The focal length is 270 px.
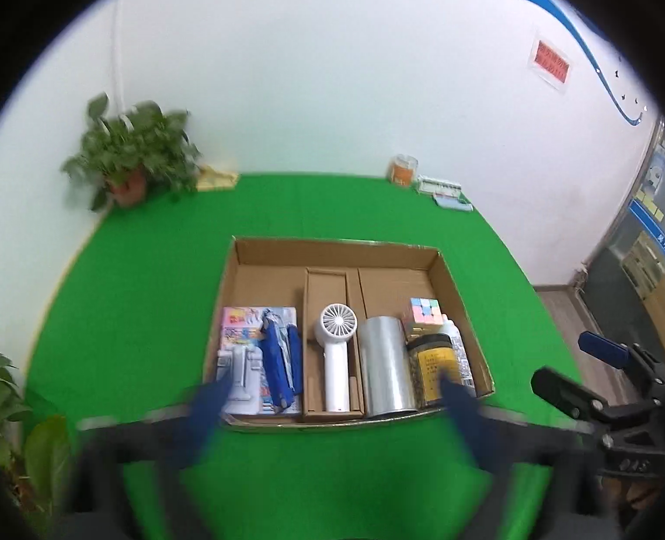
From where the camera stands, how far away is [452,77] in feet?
2.190

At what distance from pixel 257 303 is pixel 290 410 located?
21.2cm

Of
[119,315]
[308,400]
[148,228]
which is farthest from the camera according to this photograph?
[148,228]

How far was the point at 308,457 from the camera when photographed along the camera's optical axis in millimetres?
301

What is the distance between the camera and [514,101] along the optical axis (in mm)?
706

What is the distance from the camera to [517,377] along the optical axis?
1.366 ft

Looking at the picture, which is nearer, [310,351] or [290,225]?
[310,351]

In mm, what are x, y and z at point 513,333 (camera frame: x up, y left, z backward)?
(-138, -410, -499)

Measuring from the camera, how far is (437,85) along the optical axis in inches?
27.27

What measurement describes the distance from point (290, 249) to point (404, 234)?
0.330 metres

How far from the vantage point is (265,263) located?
0.536 metres

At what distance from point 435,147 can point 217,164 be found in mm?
768

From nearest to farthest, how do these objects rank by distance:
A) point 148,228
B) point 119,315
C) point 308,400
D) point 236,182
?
point 308,400
point 119,315
point 148,228
point 236,182

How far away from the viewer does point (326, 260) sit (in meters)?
0.547

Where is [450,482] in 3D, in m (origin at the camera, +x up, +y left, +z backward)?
(-0.314, -0.177, -0.279)

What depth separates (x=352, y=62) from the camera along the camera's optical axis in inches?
25.08

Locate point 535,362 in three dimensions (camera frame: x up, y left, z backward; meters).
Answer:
(-0.198, -0.449, -0.445)

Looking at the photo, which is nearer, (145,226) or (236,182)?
(145,226)

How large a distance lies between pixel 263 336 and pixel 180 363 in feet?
0.501

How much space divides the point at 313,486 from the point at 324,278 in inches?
12.92

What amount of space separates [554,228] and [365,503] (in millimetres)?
1676

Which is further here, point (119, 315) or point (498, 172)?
point (498, 172)

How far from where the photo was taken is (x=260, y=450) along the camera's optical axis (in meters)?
0.298
